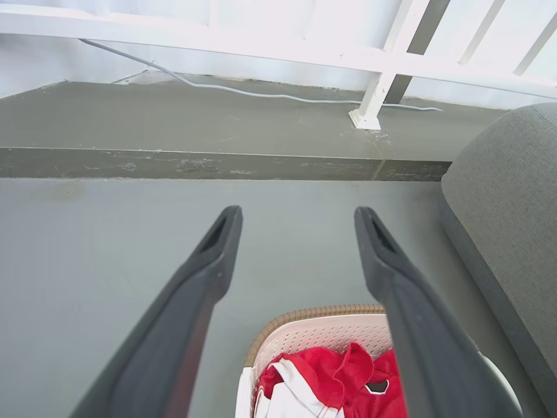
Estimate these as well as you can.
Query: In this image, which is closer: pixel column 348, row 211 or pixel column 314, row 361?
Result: Pixel column 314, row 361.
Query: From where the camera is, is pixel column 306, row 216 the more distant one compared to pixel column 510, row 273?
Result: Yes.
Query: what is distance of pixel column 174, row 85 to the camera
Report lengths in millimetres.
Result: Roughly 707 millimetres.
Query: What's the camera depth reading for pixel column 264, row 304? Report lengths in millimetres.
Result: Roughly 470 millimetres.
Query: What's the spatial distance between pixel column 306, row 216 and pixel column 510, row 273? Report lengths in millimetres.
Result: Roughly 359 millimetres.
